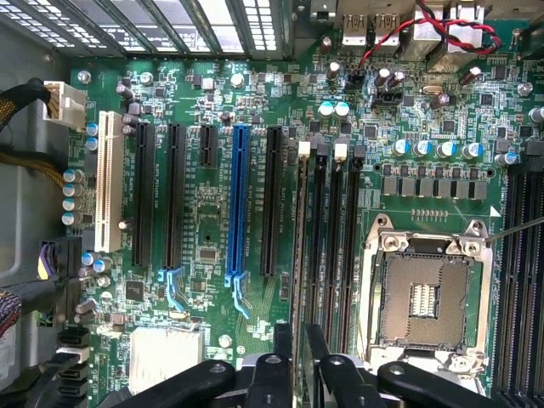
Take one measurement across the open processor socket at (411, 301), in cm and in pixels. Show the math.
Real size ~ 7.7 cm
Endpoints: (361, 299), (489, 306)
Size in pixels = sqrt((489 - 361)**2 + (306 - 299)**2) = 128 px
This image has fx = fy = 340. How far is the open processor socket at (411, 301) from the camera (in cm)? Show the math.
Distance = focal length * real size / size in pixels = 340 * 7.7 / 128 = 20.5 cm
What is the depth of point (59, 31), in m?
0.181
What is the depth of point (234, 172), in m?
0.202
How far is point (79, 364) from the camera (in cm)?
21.9
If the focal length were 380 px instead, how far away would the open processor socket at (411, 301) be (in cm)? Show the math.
Distance = focal length * real size / size in pixels = 380 * 7.7 / 128 = 22.9 cm
